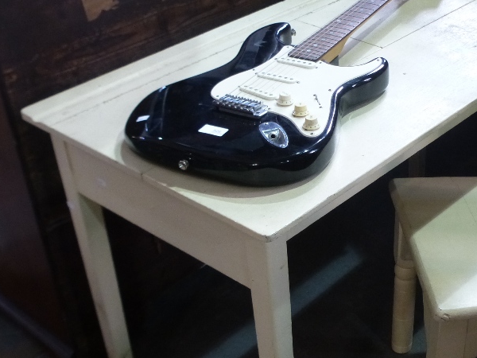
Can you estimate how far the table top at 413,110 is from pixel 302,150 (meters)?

Approximately 0.27 metres

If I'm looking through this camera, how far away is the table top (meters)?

Approximately 1.99 metres

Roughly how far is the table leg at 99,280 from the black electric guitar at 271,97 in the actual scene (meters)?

Approximately 0.55 metres

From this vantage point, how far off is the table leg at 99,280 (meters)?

Approximately 2.18 metres

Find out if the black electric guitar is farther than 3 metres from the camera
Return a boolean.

False

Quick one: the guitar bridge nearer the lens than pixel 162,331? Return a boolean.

True

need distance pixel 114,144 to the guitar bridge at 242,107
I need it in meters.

Approximately 0.23 metres

